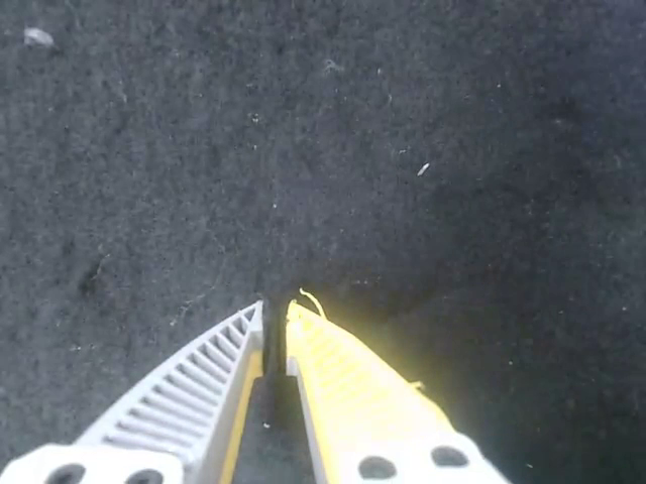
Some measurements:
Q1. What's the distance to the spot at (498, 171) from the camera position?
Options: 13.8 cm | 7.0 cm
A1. 13.8 cm

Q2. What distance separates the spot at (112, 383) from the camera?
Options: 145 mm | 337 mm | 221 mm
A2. 145 mm

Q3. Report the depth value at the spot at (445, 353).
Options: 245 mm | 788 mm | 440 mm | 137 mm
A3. 137 mm

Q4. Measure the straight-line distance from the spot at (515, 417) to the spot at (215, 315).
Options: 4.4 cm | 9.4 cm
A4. 9.4 cm

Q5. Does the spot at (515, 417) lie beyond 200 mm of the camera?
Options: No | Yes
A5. No

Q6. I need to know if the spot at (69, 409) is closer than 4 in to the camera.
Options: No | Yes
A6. No

